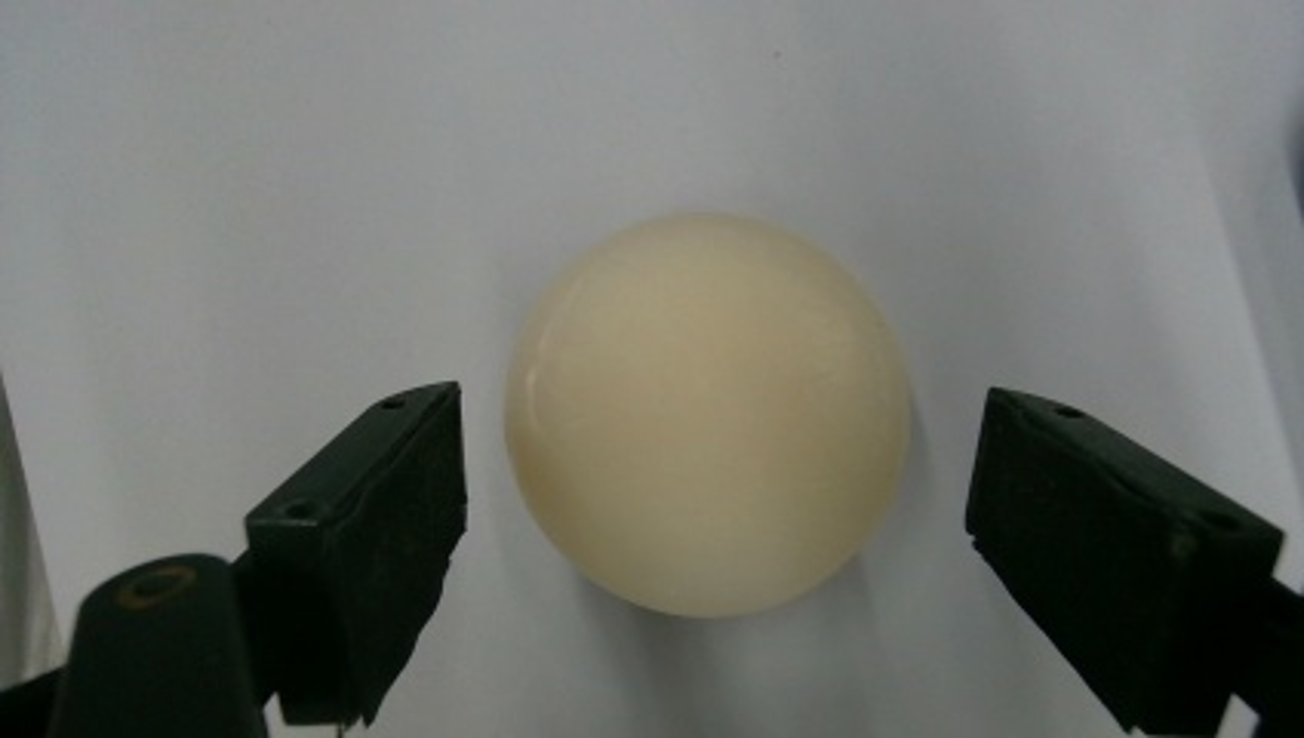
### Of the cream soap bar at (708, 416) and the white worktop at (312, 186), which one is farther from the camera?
white worktop

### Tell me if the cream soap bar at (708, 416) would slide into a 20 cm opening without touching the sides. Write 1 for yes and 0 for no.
1

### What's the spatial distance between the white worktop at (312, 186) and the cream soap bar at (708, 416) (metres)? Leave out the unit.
0.101

